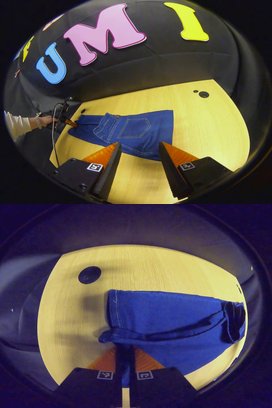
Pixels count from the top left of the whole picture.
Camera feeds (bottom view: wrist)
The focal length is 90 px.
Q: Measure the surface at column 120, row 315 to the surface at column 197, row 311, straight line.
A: 16.2 centimetres
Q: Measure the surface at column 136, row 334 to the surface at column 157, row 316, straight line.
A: 4.9 centimetres
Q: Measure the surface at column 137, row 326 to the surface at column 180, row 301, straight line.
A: 10.0 centimetres
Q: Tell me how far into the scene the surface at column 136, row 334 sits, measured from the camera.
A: 14.1 centimetres
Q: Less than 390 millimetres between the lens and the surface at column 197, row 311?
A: Yes
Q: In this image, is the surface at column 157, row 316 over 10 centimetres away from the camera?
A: Yes
